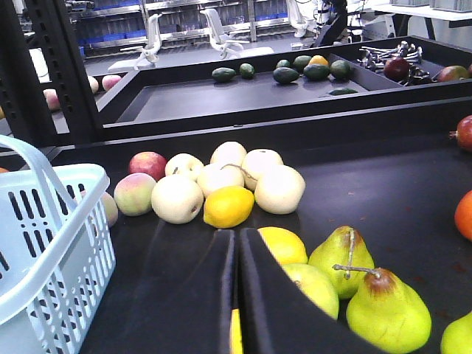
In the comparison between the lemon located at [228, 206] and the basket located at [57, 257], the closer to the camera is the basket.
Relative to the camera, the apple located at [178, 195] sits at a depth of 593 millimeters.
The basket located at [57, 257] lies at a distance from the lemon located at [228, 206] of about 277 millimeters.
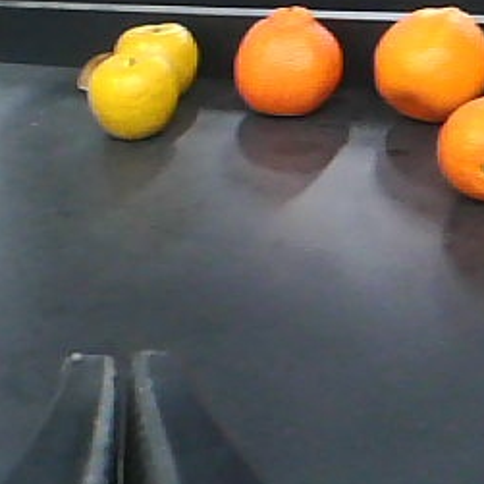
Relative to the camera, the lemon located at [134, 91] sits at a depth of 854 millimeters.
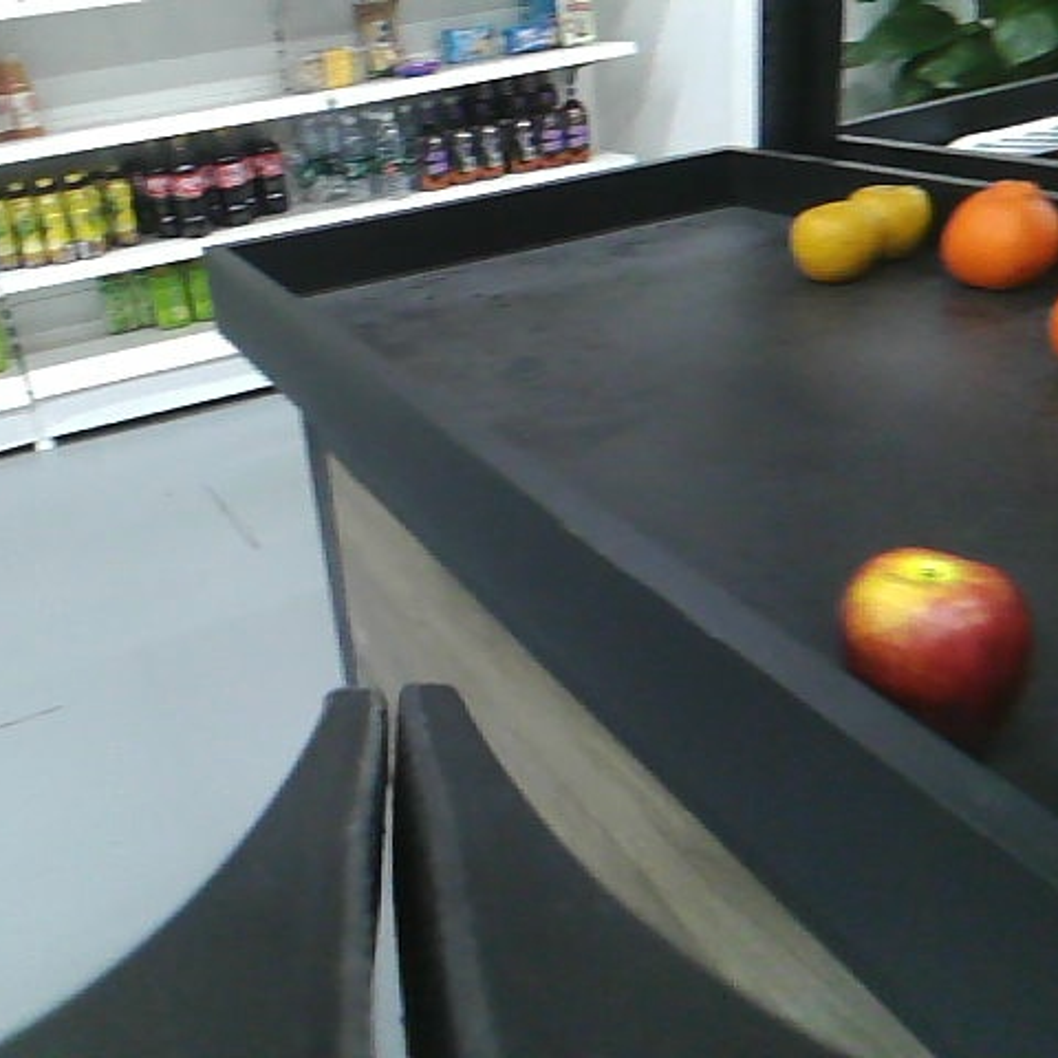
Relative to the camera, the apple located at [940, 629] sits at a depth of 462 millimeters.
